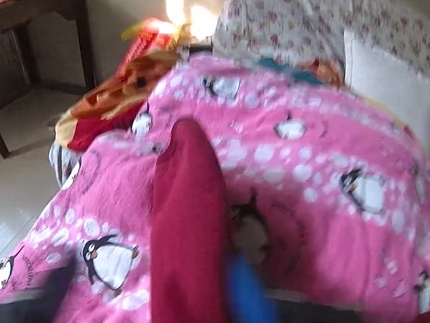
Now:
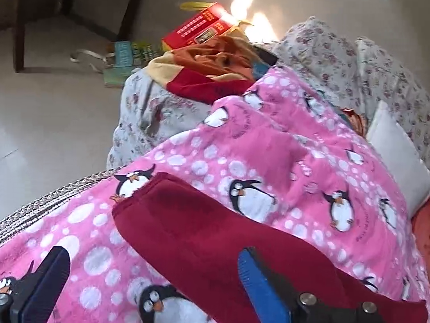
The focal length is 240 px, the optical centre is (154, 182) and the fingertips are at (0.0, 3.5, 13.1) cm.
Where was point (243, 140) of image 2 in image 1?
[91, 192]
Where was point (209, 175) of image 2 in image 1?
[69, 242]
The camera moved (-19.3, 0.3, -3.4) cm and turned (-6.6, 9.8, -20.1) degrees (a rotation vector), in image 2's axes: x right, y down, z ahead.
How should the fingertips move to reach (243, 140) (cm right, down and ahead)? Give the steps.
Match in image 1: (91, 192)
Lens distortion: small
Without the rotation = (91, 192) rotated by (6.6, -9.8, 20.1) degrees = (50, 133)
Disparity in x = 50 - 243 = -193 px
Pixels from centre = 50 - 154 = -104 px
Depth = (focal length * move right - pixels from centre * move ahead) / disparity = (240 * (-19.3) - (-104) * (-3.4)) / (-193) = (-4632 - 353.6) / (-193) = -4985.6 / (-193) = 25.8 cm
Right of the camera ≈ 10.1 cm
Down from the camera ≈ -4.8 cm
From the fingertips = (right, down, depth) - fingertips = (10.1, -4.8, 25.8) - (0.0, 3.5, 13.1) = (10.1, -8.3, 12.7) cm
Between the fingers? no
